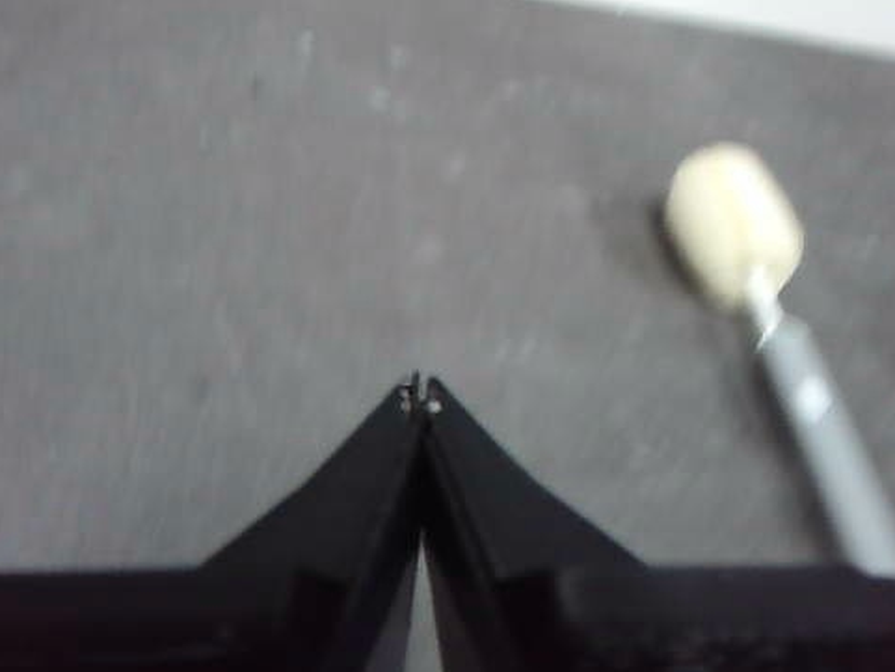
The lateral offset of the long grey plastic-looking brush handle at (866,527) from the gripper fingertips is 0.16 metres right.
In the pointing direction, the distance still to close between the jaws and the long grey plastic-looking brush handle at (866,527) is 0.14 metres.
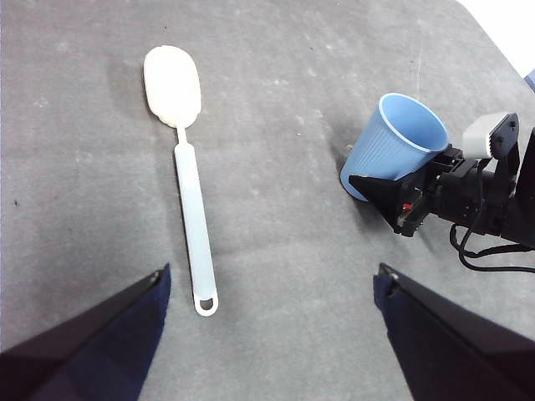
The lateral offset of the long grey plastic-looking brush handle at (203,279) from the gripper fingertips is 0.06 metres left.
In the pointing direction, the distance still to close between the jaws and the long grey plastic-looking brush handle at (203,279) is 0.16 metres.
